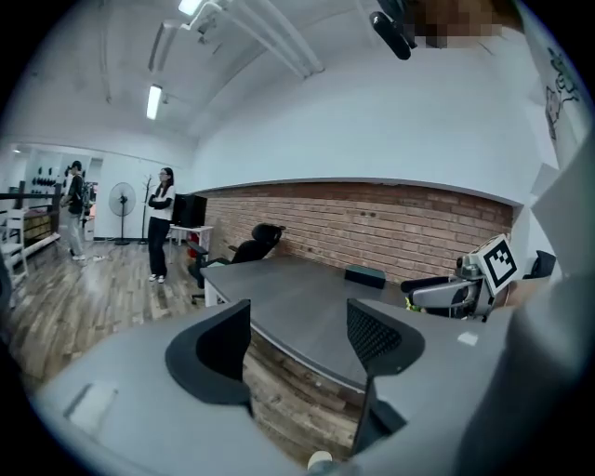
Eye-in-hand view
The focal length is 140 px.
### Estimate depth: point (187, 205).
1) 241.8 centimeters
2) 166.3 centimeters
2

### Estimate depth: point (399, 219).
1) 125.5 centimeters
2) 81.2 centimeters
2

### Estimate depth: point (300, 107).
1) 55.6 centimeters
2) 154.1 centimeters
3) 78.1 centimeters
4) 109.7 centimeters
4

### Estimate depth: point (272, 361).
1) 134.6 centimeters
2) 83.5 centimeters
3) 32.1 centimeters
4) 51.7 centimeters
2

